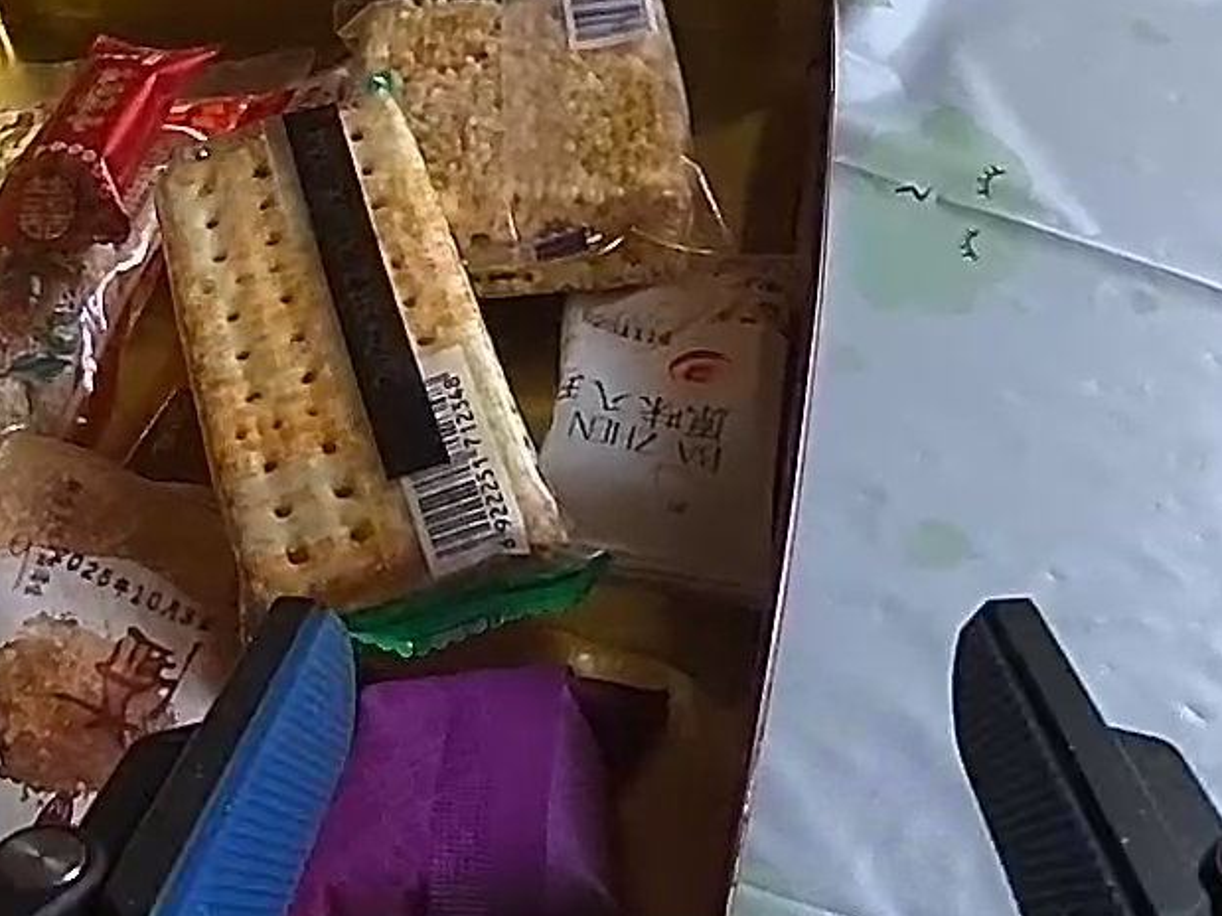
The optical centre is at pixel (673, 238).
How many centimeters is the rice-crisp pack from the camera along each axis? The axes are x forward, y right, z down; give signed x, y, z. (24.9, -2.5, -3.8)
